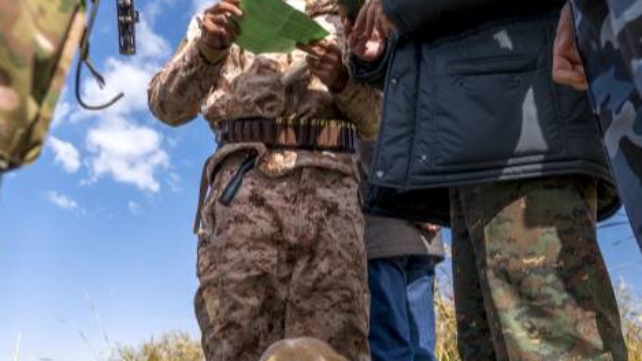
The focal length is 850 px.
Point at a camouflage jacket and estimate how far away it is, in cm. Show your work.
Pixel: (263, 96)
Edges: (151, 82), (379, 110)
Span in pixels = √((379 − 151)² + (110 − 82)²) = 230 px
True span ≈ 59.8 cm
Distance from the camera = focal length × true span ÷ span in pixels = 850 × 59.8 ÷ 230 = 221.0 cm
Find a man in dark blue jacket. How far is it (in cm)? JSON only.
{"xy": [490, 110], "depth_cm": 161.6}
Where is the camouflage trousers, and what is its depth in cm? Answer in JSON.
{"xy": [275, 271], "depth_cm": 205.8}
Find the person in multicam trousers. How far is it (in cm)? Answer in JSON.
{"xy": [266, 218], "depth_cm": 205.2}
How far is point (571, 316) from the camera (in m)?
1.61
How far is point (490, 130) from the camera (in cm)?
160.5
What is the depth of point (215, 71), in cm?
221.9
